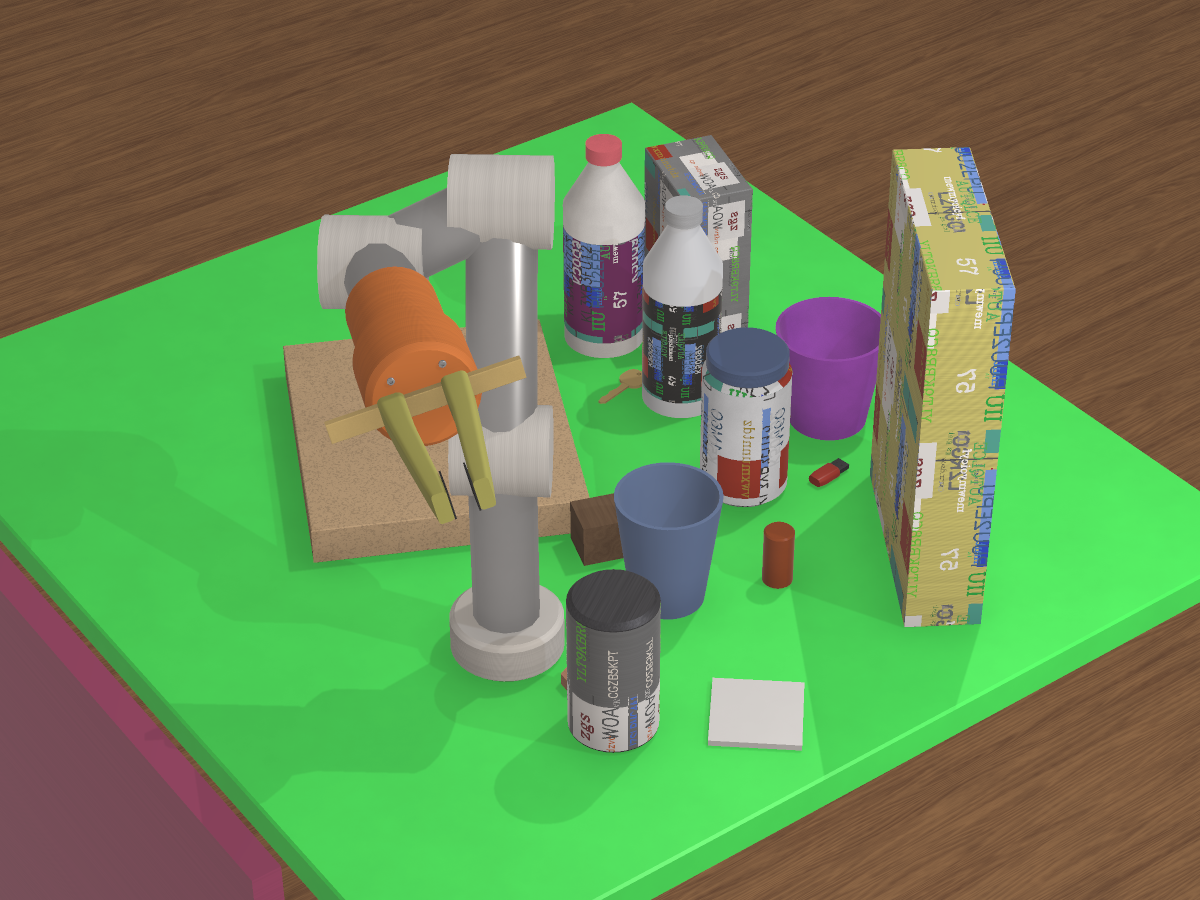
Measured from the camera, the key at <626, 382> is 7.7 feet away.
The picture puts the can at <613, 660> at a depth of 6.4 feet.
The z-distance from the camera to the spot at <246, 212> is 14.1 feet.
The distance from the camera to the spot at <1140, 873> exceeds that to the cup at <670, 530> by 3.7 feet.
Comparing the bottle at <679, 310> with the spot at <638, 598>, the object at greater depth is the bottle at <679, 310>.
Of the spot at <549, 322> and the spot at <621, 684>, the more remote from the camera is the spot at <549, 322>.
